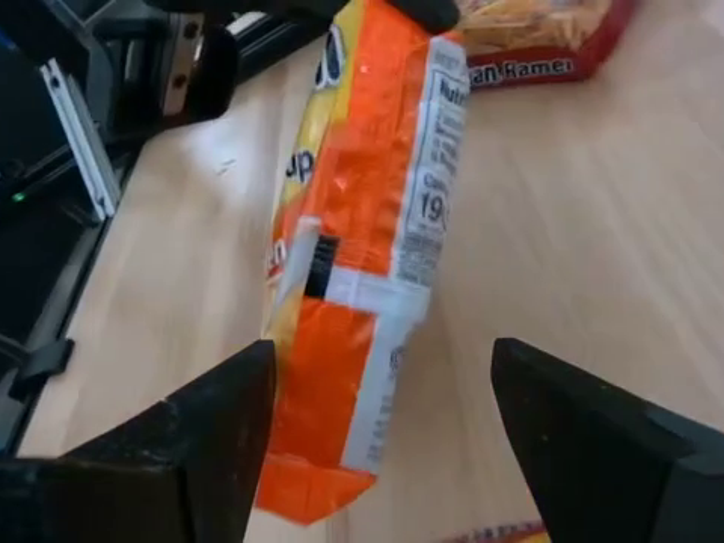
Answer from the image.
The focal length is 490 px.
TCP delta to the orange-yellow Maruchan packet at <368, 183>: Left 0.3 cm, up 3.7 cm, forward 0.9 cm
